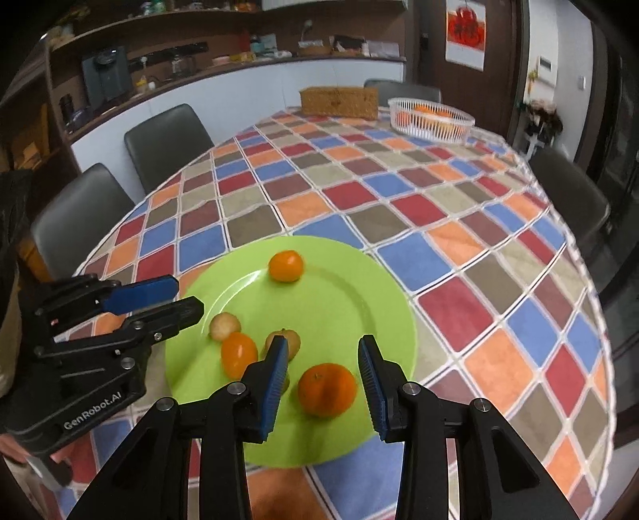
> Someone ordered these by distance from the lens, farthest first: the small round tangerine @ (286, 266), then the large round orange @ (326, 390). Is that correct or wrong?
(A) correct
(B) wrong
A
> If a robot cleared objects in order of distance from the camera, nearest first, would the small round tangerine @ (286, 266) be cleared before the large round orange @ (326, 390)?
(A) yes
(B) no
B
